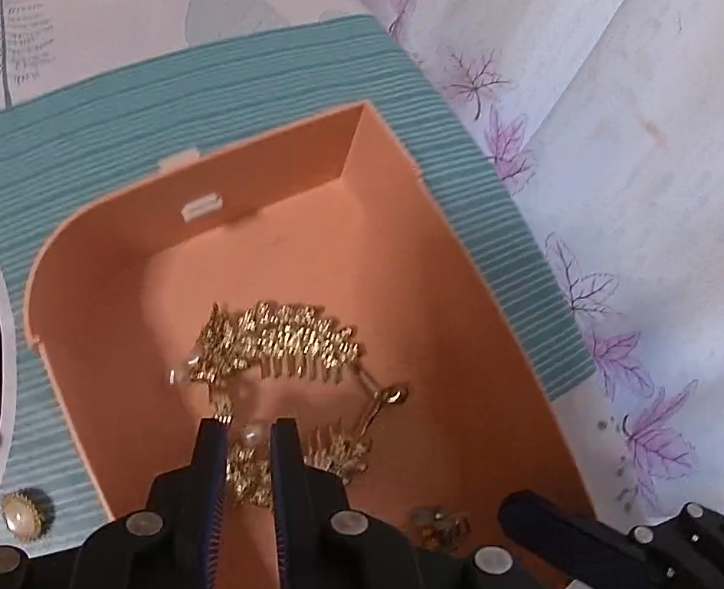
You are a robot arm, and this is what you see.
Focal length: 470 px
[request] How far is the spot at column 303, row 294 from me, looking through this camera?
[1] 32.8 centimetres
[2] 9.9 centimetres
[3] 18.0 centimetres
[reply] [3] 18.0 centimetres
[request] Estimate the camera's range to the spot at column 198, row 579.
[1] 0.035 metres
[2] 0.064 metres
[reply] [2] 0.064 metres
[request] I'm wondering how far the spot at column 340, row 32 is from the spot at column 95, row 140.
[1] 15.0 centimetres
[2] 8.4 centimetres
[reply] [1] 15.0 centimetres
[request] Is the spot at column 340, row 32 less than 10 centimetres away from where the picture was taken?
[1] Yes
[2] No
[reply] [2] No
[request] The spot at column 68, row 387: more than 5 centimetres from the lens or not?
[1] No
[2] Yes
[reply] [2] Yes
